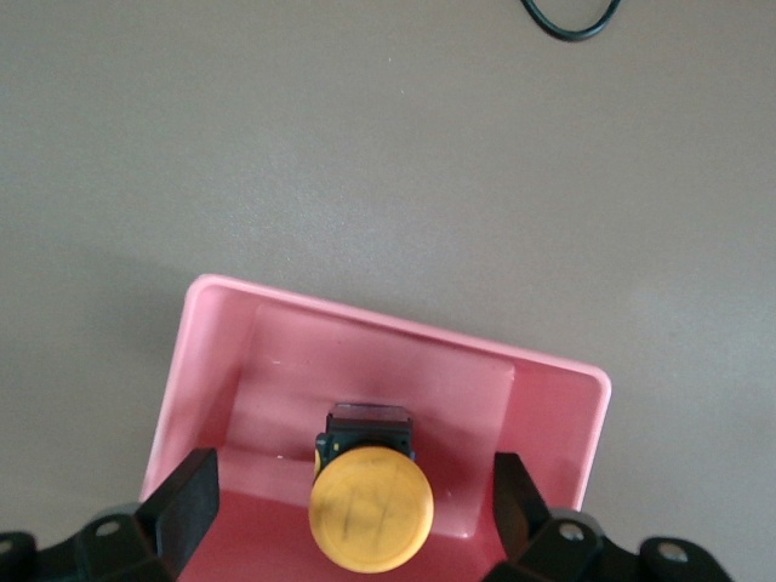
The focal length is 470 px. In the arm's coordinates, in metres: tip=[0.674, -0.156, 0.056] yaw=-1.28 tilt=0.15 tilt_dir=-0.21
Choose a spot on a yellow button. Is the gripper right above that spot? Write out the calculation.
Yellow button: pixel (370, 497)
Spot straight below the gripper: (360, 463)
Gap right in the picture ≈ 0.002 m
Gap up in the picture ≈ -0.003 m
Picture right, in the arm's axes = (cos(yaw), sin(yaw)) = (cos(-1.28), sin(-1.28)) = (0.287, -0.958)
Picture up, in the arm's axes = (-sin(yaw), cos(yaw)) = (0.958, 0.287)
Move = gap right · picture right + gap up · picture up = 0.002 · (0.287, -0.958) + (-0.003) · (0.958, 0.287) = (-0.002, -0.003) m
Goal = tip + move = (0.674, -0.156) + (-0.002, -0.003) = (0.672, -0.159) m
Length of the move = √((-0.002)² + (-0.003)²) = 0.004 m
Lined up (within 0.02 m)? 0.004 < 0.02, so yes
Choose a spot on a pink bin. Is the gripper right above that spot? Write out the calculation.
Pink bin: pixel (264, 358)
Spot straight below the gripper: (360, 463)
Gap right in the picture ≈ -0.043 m
Gap up in the picture ≈ 0.031 m
Picture right, in the arm's axes = (cos(yaw), sin(yaw)) = (cos(-1.28), sin(-1.28)) = (0.287, -0.958)
Picture up, in the arm's axes = (-sin(yaw), cos(yaw)) = (0.958, 0.287)
Move = gap right · picture right + gap up · picture up = -0.043 · (0.287, -0.958) + 0.031 · (0.958, 0.287) = (0.017, 0.050) m
Goal = tip + move = (0.674, -0.156) + (0.017, 0.050) = (0.691, -0.106) m
Length of the move = √(0.017² + 0.050²) = 0.053 m
Lined up (within 0.02 m)? 0.053 ≥ 0.02, so no
